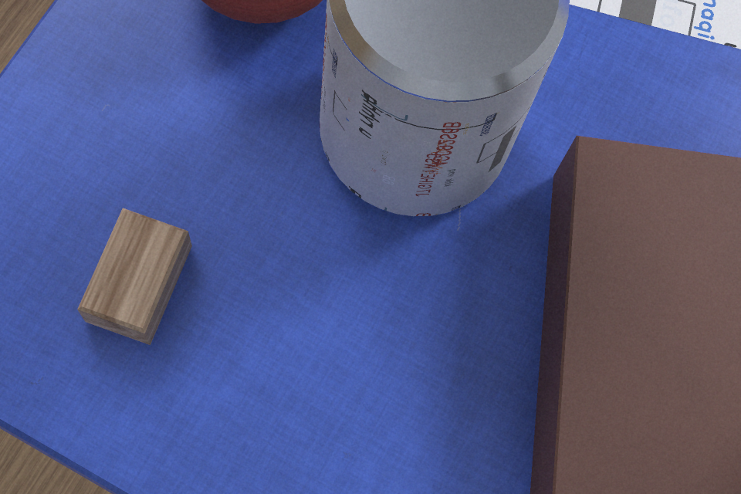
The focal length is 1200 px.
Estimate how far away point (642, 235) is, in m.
0.413
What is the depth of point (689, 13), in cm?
48.9
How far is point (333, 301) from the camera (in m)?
0.441
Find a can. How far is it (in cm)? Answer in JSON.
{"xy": [430, 94], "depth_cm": 35.2}
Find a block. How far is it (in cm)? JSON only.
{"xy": [135, 276], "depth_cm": 41.9}
